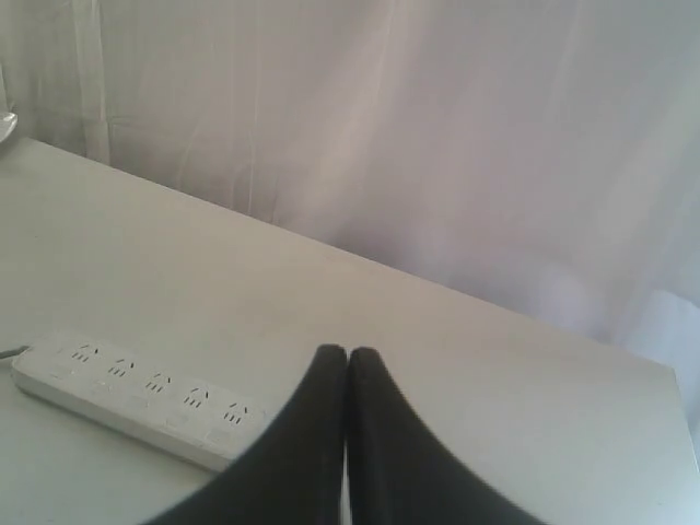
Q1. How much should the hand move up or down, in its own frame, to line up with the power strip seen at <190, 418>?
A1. 231 mm down.

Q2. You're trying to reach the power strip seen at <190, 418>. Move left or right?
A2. Left.

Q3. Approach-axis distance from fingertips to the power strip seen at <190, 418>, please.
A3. 281 mm.

